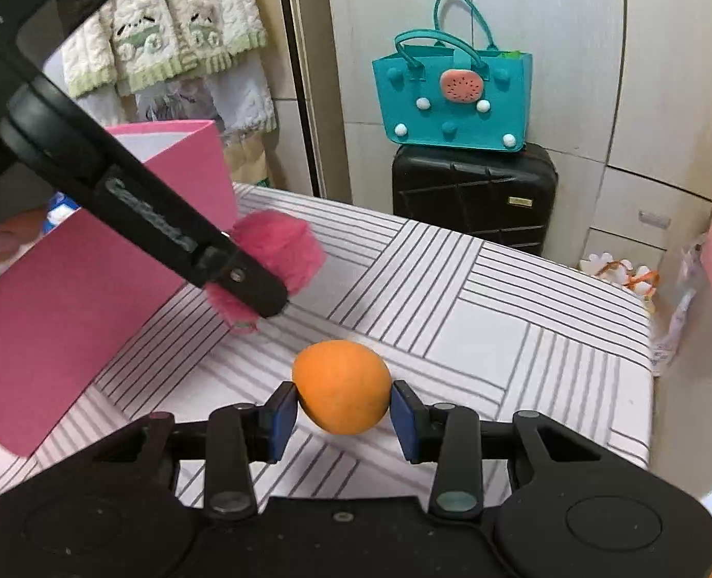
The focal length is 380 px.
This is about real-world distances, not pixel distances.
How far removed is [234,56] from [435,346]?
1.107m

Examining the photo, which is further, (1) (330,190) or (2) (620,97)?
(1) (330,190)

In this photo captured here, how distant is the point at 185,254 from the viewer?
105 millimetres

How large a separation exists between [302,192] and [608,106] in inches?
41.32

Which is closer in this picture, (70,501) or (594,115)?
(70,501)

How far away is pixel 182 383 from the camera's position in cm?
23.0

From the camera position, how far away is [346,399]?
0.442ft

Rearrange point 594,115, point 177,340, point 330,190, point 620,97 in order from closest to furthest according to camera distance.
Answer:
point 177,340
point 620,97
point 594,115
point 330,190

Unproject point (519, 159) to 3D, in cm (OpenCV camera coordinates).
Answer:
(34.4, -27.3, 72.4)

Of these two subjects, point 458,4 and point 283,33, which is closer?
point 458,4

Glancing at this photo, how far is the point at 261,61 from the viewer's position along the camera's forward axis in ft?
3.512

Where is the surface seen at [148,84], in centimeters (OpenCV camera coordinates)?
(-51.6, -52.7, 76.8)

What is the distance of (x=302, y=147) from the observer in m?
1.256

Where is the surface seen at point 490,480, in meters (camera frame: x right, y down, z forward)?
(0.069, 0.095, 0.167)

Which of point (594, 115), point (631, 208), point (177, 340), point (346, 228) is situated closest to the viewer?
point (177, 340)

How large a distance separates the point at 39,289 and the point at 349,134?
97.0 cm

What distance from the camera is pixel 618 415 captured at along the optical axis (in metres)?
0.187

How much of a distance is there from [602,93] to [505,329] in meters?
0.787

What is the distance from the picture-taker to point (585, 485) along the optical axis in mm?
53

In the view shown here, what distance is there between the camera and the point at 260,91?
1112mm

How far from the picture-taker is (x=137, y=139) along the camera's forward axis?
33.8cm

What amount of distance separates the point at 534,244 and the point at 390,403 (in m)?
0.741

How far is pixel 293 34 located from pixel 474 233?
579mm
